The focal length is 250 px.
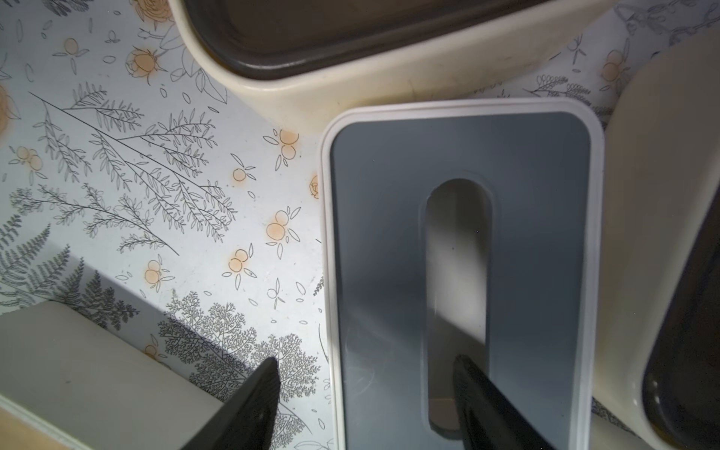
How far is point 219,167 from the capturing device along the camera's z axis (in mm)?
171

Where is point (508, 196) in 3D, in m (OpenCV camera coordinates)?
(0.062, -0.012, 0.107)

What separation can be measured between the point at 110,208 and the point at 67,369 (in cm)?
9.4

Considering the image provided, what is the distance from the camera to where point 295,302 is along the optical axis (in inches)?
7.04

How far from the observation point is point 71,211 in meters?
0.176

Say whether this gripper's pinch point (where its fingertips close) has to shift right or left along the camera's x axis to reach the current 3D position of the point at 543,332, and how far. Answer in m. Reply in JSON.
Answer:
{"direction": "right", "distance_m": 0.079}

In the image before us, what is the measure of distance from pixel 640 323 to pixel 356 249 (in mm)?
128

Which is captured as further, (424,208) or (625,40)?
(625,40)

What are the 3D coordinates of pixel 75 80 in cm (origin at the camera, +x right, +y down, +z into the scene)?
(-19.3, -9.1, 16.8)

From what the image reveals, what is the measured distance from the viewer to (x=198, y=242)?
17.7 centimetres

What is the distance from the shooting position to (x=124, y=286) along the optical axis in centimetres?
18.1

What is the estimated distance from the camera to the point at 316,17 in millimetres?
97

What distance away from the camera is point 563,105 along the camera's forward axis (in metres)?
0.101

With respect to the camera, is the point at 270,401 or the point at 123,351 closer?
the point at 270,401

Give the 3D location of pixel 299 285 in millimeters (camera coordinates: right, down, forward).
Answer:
(-45, 38, 178)

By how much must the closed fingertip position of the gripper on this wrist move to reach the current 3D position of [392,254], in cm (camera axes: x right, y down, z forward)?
(1.2, -4.0, 1.7)

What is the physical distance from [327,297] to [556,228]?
103 millimetres

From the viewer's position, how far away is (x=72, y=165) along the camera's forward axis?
17.3 cm

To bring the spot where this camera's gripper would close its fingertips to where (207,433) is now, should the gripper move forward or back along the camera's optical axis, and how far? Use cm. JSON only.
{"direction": "back", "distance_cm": 3.2}

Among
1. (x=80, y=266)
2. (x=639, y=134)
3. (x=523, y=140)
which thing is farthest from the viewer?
(x=80, y=266)

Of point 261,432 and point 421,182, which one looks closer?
point 261,432

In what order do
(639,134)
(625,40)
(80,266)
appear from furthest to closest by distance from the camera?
(80,266) → (625,40) → (639,134)

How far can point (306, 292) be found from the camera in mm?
178

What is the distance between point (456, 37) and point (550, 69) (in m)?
0.105

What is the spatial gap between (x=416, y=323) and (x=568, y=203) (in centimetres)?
8.0

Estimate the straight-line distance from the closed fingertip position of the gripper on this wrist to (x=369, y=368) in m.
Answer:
0.023

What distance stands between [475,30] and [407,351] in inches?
5.03
